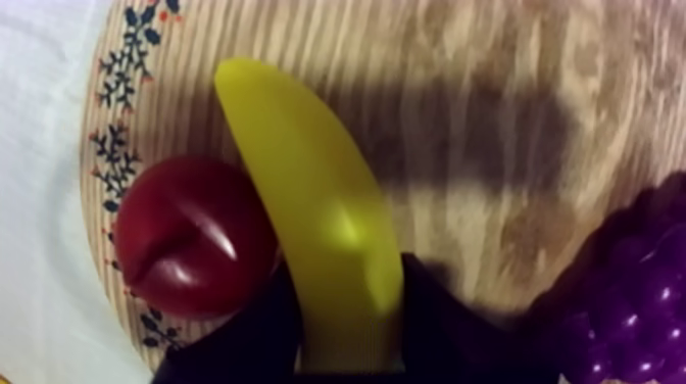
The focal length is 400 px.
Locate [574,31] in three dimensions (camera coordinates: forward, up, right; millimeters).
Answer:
(115, 59, 83)

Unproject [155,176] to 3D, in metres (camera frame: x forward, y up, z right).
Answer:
(0.112, 0.006, -0.058)

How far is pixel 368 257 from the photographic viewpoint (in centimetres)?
10.2

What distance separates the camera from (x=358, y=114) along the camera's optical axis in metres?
0.131

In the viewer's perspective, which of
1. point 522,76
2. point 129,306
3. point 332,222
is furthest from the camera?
point 129,306

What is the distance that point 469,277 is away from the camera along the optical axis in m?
0.141

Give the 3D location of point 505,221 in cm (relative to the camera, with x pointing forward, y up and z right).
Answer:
(13.4, -0.9, 5.9)

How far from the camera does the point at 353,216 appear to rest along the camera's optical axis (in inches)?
3.98

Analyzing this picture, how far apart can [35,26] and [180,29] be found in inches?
3.86

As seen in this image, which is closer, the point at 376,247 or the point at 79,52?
the point at 376,247

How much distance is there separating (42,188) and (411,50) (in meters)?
0.181

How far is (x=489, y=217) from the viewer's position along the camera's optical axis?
0.134m

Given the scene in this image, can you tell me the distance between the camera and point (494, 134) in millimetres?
127

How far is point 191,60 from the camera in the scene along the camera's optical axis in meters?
0.126

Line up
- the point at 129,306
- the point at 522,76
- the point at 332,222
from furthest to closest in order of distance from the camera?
1. the point at 129,306
2. the point at 522,76
3. the point at 332,222

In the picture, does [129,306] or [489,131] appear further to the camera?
[129,306]

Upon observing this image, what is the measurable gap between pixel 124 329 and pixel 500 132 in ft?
0.575

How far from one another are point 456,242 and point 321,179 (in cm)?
6.3

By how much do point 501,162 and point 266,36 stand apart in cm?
9.2

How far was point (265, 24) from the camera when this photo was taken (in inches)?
4.87

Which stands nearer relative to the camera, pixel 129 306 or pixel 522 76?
pixel 522 76

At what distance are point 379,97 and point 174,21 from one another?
79 millimetres

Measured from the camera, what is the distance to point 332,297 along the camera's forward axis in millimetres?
103
